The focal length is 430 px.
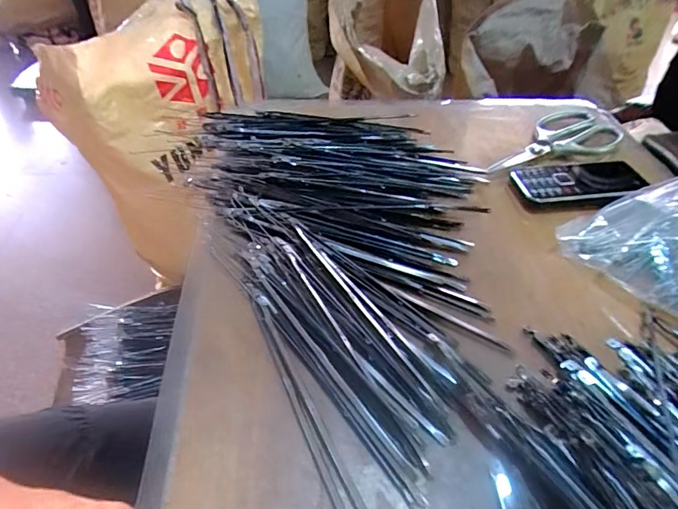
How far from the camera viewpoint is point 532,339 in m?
0.30

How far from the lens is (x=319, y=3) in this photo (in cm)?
190.9

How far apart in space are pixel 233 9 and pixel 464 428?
75.9cm

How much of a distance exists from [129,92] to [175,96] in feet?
0.23

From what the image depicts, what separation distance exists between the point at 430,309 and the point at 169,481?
19.8cm

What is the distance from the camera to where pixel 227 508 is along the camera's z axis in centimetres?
22.5

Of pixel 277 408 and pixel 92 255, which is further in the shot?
pixel 92 255

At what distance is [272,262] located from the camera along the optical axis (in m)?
0.33

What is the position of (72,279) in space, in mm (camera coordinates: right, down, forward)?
(-705, 65, 1132)

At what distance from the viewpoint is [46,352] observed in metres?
0.94

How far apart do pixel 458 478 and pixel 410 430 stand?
35 mm

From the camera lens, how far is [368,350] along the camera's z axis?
28.5 centimetres

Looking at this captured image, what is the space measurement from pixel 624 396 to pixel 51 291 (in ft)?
4.10

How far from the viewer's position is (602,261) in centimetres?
34.5

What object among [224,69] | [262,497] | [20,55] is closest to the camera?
[262,497]

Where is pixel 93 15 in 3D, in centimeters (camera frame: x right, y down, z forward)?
(-90.1, -87.8, 157.0)

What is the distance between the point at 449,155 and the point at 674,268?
0.22 metres

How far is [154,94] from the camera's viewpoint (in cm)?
71.1

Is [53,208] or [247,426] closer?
[247,426]

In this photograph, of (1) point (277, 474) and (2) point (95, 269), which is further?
(2) point (95, 269)

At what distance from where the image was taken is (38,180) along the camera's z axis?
135.1cm

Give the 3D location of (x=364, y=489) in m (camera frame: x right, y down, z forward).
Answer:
(0.014, 0.128, 0.233)

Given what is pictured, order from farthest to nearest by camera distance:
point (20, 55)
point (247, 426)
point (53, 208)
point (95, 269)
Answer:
point (20, 55) → point (53, 208) → point (95, 269) → point (247, 426)
